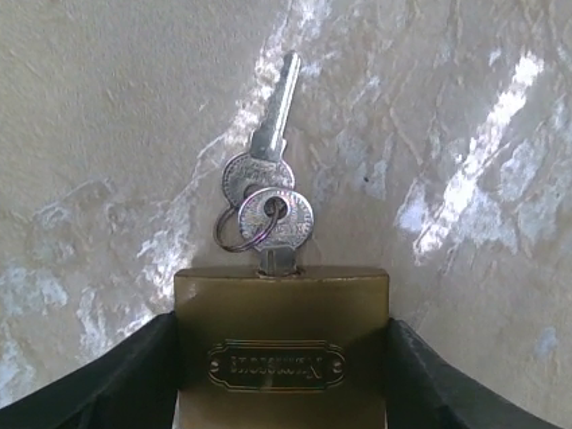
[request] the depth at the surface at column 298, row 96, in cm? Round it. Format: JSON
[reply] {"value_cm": 14}
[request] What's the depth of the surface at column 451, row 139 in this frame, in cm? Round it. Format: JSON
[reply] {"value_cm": 14}
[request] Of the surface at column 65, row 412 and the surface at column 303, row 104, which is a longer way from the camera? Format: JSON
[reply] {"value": "surface at column 303, row 104"}
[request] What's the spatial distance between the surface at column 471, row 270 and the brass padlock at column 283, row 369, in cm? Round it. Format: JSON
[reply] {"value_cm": 6}
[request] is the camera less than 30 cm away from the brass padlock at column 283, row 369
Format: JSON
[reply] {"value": true}
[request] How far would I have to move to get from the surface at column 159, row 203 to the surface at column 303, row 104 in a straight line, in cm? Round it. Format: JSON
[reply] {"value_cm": 5}
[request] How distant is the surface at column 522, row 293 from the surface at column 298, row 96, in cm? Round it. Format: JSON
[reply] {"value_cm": 8}
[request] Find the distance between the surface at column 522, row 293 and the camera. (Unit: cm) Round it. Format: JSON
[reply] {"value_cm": 14}
